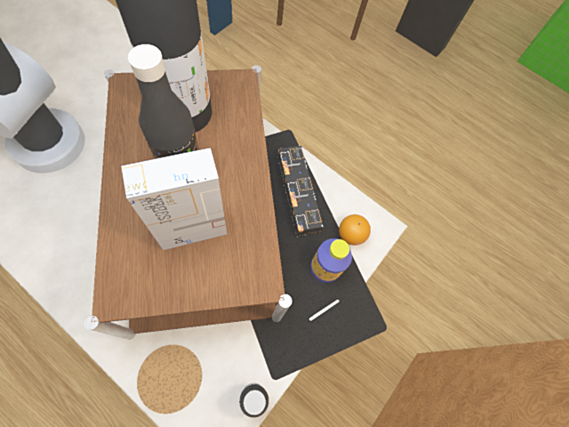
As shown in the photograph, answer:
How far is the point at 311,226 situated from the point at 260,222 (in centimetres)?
17.1

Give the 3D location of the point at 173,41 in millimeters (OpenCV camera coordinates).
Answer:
(-128, -199, 425)

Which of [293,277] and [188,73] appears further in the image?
[293,277]

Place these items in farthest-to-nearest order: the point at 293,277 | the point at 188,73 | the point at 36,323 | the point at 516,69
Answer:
the point at 516,69 > the point at 36,323 > the point at 293,277 > the point at 188,73

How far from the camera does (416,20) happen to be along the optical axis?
1796 millimetres

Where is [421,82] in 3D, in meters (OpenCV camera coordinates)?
(0.669, -0.639, 1.793)

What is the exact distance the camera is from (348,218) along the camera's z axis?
69.1 cm

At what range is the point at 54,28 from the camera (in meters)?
0.865

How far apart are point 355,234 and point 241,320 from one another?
25.5 cm

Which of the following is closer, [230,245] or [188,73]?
[188,73]

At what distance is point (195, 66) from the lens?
1.569 feet

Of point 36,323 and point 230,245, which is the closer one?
point 230,245

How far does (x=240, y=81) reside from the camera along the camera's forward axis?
2.096 feet

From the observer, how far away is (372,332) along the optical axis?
65.9 cm

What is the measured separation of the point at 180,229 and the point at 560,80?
2.148m

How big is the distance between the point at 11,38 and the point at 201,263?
2.524 feet

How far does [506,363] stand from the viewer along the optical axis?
79.7 cm

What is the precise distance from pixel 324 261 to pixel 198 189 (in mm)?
295

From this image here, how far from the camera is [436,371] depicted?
3.478 ft

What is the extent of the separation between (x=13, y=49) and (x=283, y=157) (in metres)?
0.474

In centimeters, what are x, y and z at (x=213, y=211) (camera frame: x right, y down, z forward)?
(-8.5, -0.3, 44.3)

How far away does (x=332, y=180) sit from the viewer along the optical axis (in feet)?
2.540

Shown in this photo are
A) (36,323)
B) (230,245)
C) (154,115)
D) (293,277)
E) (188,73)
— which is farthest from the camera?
(36,323)
